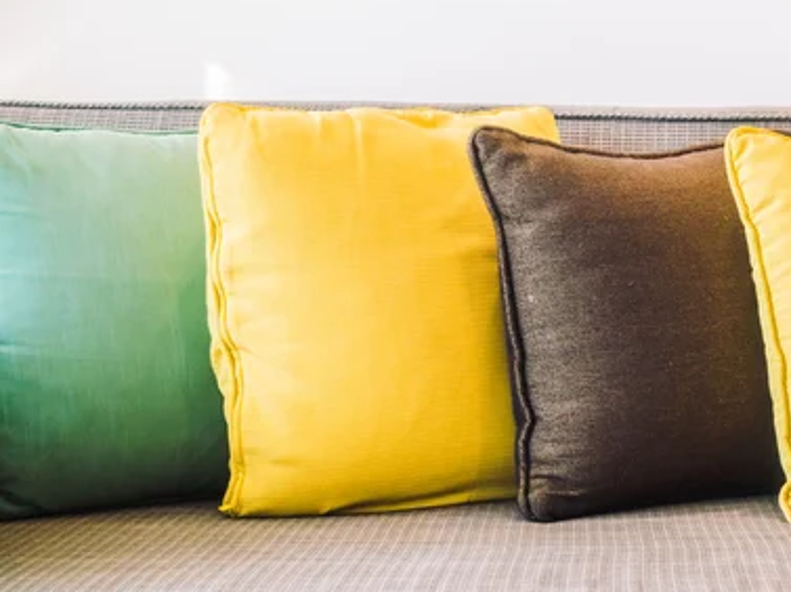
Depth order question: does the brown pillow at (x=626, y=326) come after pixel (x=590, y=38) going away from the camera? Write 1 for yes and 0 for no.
0
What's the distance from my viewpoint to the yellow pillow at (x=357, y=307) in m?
2.13
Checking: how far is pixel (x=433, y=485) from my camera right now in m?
2.18
